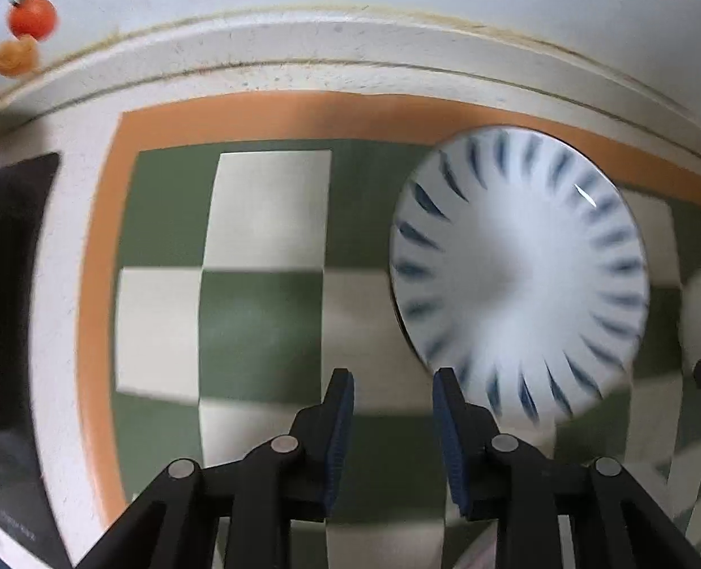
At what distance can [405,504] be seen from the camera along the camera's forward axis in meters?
0.189

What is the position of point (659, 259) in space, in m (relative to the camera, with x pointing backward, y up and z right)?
(-0.213, 0.022, 0.266)

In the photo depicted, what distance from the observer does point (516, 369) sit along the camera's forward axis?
193 millimetres

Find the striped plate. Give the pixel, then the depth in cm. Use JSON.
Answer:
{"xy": [518, 276], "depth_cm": 20.3}

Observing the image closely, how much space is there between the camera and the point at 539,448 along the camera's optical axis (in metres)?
0.192

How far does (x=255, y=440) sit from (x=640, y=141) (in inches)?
16.35

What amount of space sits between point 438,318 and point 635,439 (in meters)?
0.208

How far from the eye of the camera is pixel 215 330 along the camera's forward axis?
20.4 cm

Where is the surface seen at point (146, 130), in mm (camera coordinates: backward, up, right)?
(-225, 120, -166)

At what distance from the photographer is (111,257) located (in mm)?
210

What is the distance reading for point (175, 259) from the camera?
0.210m

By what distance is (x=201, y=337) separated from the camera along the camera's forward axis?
0.667 feet

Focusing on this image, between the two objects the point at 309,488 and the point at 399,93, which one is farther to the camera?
the point at 399,93

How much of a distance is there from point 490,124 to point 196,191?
0.217 meters

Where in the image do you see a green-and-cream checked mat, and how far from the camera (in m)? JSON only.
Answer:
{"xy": [269, 322], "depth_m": 0.205}

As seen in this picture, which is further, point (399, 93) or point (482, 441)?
point (399, 93)

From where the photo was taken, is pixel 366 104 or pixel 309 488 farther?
pixel 366 104

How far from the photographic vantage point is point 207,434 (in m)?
0.194

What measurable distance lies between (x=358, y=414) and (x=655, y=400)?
9.83 inches
